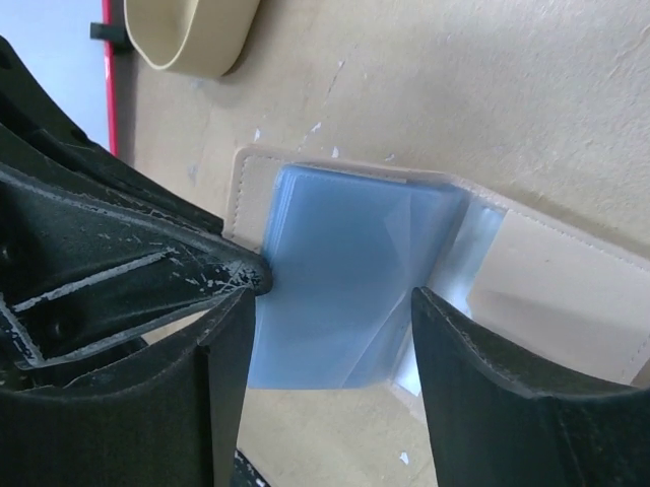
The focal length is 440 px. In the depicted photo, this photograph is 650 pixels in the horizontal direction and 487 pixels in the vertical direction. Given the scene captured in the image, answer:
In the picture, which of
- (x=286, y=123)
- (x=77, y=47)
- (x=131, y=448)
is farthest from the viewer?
(x=77, y=47)

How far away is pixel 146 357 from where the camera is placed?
0.287 ft

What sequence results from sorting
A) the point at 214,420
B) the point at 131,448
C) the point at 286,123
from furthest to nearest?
the point at 286,123 > the point at 214,420 > the point at 131,448

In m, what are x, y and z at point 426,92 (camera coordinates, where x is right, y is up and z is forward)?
(0.046, 0.069, 0.202)

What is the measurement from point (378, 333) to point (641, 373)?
3.72 inches

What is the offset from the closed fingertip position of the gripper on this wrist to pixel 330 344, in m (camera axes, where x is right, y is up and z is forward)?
(0.000, -0.022, 0.025)

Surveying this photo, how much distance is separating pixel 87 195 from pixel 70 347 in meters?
0.054

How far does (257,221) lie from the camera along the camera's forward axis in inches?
5.83

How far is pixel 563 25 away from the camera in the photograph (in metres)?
0.161

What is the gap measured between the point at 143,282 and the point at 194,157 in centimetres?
21.5

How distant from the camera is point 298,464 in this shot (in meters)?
0.281

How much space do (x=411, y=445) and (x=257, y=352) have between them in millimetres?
106

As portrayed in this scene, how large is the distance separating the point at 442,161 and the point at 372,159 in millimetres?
41

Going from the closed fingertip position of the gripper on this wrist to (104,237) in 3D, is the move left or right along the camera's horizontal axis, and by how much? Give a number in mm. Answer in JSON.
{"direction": "left", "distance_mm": 73}

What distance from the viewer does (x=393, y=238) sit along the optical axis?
0.160m

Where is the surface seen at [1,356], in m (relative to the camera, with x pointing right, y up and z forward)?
(-0.104, -0.036, 0.143)

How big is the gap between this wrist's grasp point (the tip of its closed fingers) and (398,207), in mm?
39

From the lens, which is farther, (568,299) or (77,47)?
(77,47)

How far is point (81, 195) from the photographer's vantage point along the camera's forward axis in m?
0.131

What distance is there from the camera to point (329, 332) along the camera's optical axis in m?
0.172

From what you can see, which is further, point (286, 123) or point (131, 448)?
point (286, 123)

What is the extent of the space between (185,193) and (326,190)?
0.802 feet

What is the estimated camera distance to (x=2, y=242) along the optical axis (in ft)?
0.447

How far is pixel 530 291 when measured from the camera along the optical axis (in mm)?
170

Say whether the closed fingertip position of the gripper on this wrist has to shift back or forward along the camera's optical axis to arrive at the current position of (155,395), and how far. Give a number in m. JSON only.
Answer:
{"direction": "back", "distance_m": 0.081}

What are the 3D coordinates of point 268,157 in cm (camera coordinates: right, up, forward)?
(-1.8, 2.7, 13.9)

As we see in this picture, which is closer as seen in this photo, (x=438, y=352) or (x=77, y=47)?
(x=438, y=352)
